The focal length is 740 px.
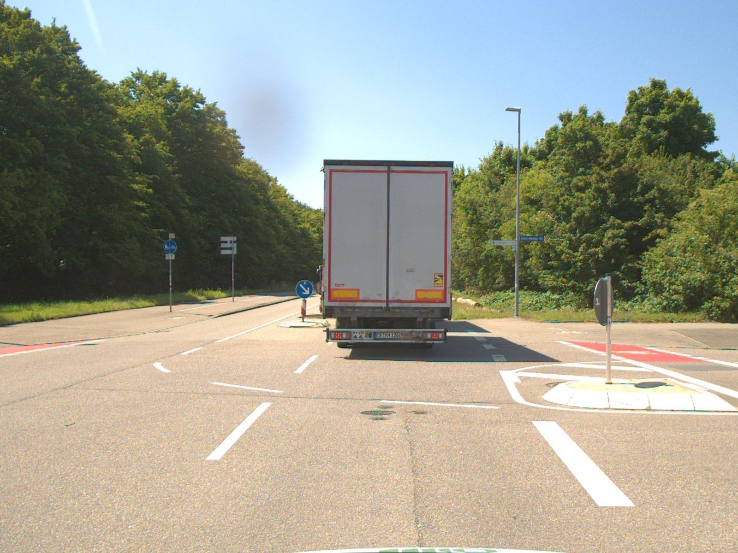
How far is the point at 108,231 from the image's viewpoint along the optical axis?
5044 centimetres

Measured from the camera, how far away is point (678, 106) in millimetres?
39455

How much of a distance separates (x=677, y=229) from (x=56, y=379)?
22614 mm

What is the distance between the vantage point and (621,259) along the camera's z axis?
31.3 m

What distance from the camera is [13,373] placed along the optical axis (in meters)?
12.6

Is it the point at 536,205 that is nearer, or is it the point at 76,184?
the point at 536,205

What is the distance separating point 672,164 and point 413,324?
27345mm

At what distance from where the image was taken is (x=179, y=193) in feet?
207

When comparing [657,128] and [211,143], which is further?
[211,143]

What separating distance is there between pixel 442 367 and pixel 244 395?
168 inches

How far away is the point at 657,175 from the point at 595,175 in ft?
8.65

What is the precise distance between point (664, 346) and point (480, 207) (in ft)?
121

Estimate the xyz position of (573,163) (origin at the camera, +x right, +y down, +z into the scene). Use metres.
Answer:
(9.69, -5.10, 34.91)

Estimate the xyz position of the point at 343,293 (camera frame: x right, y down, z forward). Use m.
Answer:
(-0.48, 0.31, 14.12)

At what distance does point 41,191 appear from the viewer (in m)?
39.3

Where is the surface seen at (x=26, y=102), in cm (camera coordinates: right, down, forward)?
(-1776, -864, 3941)

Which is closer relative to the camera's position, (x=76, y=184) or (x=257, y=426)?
(x=257, y=426)

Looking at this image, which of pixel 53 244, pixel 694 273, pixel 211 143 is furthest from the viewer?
pixel 211 143

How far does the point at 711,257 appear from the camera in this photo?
84.5ft

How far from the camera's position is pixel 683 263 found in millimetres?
26731

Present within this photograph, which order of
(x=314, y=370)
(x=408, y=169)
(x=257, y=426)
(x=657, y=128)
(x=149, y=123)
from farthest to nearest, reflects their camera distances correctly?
(x=149, y=123) > (x=657, y=128) > (x=408, y=169) > (x=314, y=370) > (x=257, y=426)

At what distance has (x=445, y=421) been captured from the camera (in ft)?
26.3

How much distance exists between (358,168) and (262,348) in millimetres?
5095
